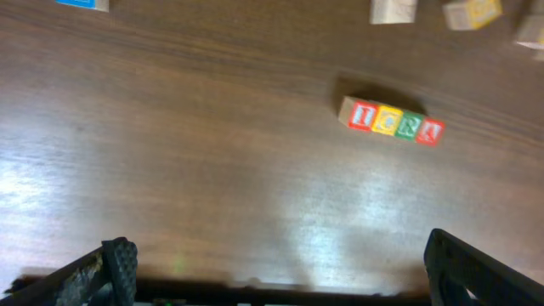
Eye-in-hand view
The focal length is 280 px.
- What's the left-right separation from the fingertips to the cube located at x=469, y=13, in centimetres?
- 20.1 centimetres to the right.
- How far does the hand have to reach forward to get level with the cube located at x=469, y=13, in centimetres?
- 24.2 centimetres.
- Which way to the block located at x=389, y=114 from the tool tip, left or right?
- Right.
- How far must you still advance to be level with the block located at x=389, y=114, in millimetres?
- 229 millimetres.
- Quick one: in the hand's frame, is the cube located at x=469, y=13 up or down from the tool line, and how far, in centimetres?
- 7.8 centimetres up.
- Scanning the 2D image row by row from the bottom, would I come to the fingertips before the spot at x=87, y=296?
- No.
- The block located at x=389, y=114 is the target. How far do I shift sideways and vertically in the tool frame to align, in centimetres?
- 13.3 centimetres to the right / 2.5 centimetres down.
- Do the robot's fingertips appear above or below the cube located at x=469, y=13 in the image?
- Below.
